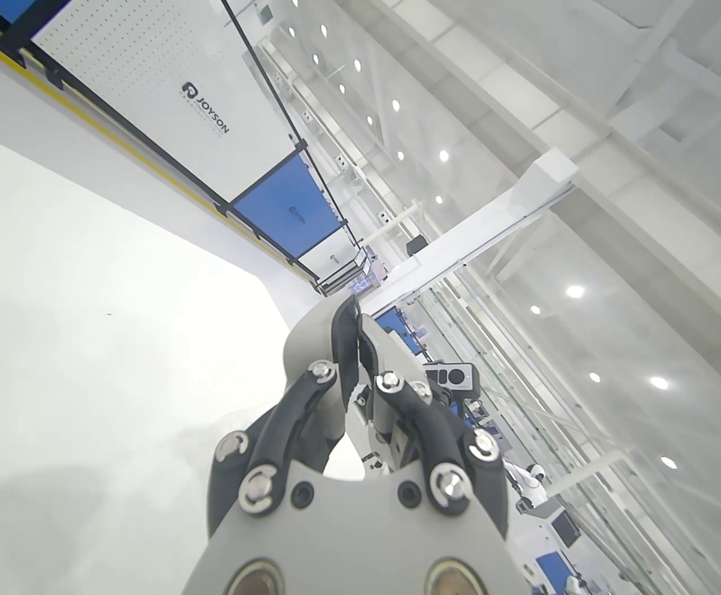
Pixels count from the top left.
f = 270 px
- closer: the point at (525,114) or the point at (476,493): The point at (476,493).
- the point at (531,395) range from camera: 4.89 metres.
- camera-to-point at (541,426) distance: 4.80 metres.
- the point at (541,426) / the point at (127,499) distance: 6.21 metres.
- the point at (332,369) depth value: 0.09 metres.
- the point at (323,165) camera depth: 4.98 metres.
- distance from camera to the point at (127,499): 0.20 metres.
